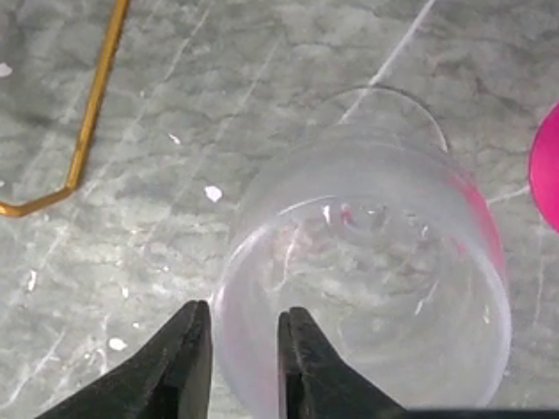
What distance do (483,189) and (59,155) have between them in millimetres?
194

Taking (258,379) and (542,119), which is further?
(542,119)

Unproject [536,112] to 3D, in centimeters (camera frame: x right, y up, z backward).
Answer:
(10.8, 4.0, -29.4)

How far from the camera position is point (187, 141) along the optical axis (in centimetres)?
31.7

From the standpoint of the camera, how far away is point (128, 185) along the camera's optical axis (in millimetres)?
326

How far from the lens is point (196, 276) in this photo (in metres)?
0.333

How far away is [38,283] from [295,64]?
167 millimetres

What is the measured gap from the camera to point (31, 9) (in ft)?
1.021

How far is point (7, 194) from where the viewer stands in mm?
336

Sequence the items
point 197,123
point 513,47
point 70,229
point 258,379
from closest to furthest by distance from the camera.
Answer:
1. point 258,379
2. point 513,47
3. point 197,123
4. point 70,229

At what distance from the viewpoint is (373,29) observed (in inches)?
11.59

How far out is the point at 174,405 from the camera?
94mm

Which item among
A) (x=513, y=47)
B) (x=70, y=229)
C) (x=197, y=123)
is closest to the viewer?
(x=513, y=47)

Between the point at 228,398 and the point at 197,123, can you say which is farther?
the point at 228,398

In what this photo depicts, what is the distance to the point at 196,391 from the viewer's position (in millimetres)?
120

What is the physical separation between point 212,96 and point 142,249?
0.081 m

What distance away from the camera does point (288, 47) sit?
30.1 centimetres

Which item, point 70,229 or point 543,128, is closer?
point 543,128

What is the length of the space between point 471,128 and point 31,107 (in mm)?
199

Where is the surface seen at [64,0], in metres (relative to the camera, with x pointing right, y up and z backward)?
(-0.095, 0.092, -0.308)

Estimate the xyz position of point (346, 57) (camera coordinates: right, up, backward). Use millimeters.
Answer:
(28, 64, -299)

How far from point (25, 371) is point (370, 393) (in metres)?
0.309
